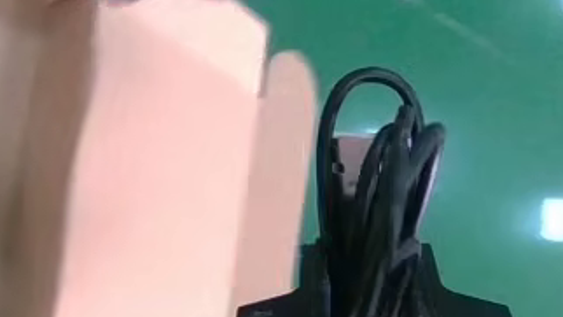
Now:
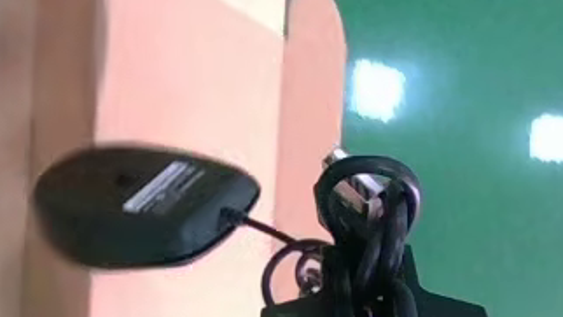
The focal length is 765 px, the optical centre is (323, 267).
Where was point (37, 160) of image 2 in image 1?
[27, 181]
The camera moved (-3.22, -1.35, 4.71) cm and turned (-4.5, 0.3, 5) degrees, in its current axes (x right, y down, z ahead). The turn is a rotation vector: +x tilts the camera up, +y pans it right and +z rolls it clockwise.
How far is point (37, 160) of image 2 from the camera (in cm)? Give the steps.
Same point in image 1: (27, 181)
Lens distortion: small
Without the rotation = (27, 181) rotated by (4.5, -0.3, -5) degrees = (10, 146)
Shift in x = 10 - 37 = -27 px
Pixels from centre = 10 - 323 = -313 px
Depth = (focal length · move right - pixels from centre · move ahead) / shift = (765 · (-3.22) - (-313) · 4.71) / (-27) = (-2463.3 - (-1474.23)) / (-27) = -989.07 / (-27) = 36.6 cm
